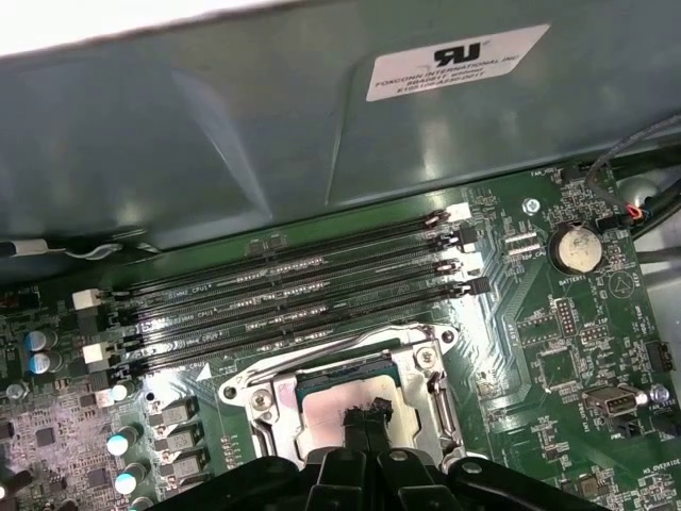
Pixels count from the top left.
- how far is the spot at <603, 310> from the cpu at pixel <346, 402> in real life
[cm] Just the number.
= 12.5
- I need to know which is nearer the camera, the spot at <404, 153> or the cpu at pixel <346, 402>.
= spot at <404, 153>
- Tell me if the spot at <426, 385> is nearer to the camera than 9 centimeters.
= No.
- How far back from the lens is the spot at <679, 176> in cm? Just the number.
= 21.3
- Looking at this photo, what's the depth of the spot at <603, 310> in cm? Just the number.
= 19.1
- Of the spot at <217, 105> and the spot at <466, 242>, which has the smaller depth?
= spot at <217, 105>
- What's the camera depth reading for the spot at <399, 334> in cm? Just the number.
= 18.0
